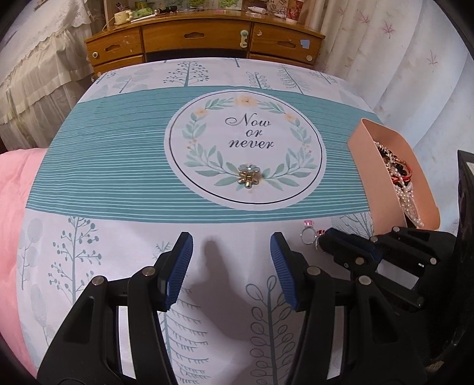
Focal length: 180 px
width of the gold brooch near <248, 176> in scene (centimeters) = 2.2
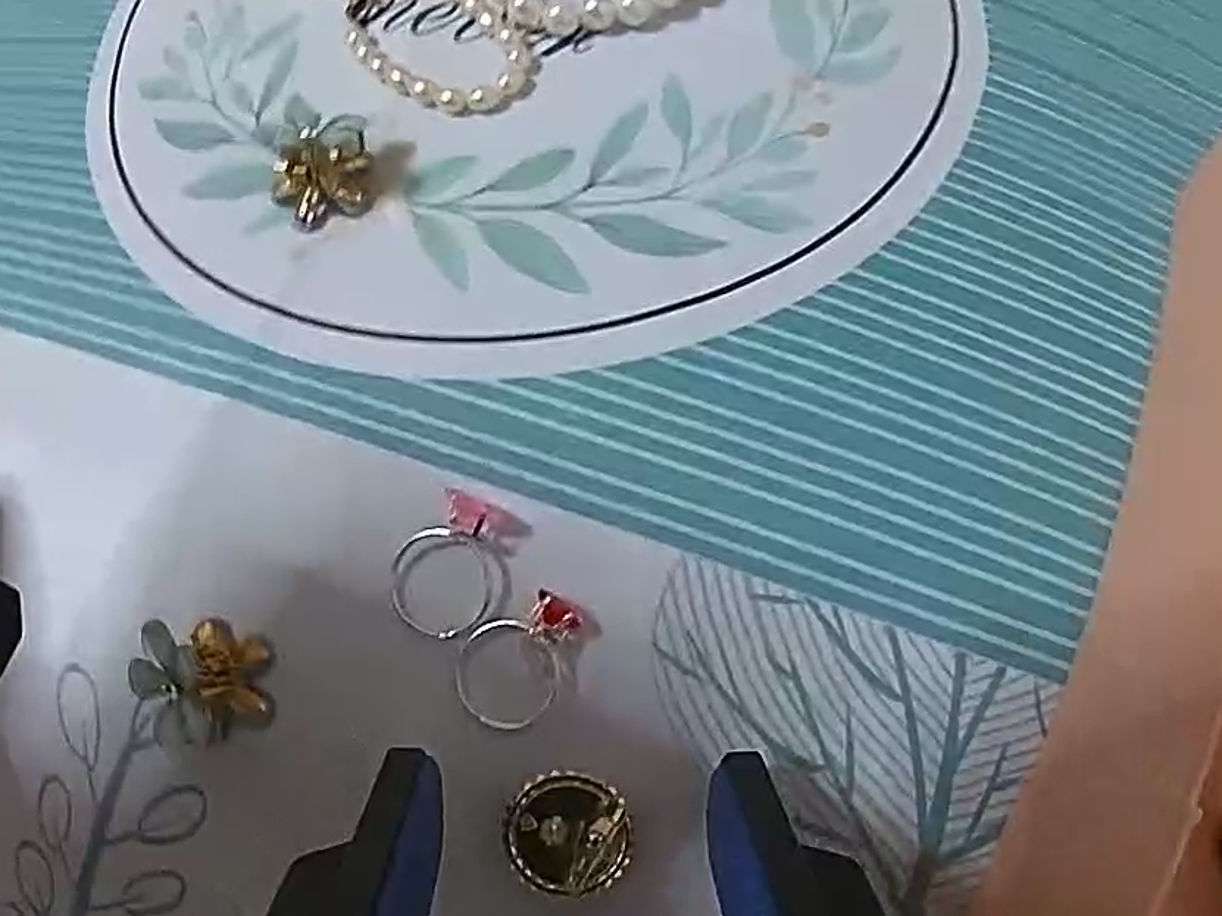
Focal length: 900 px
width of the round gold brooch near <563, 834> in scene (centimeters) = 2.0
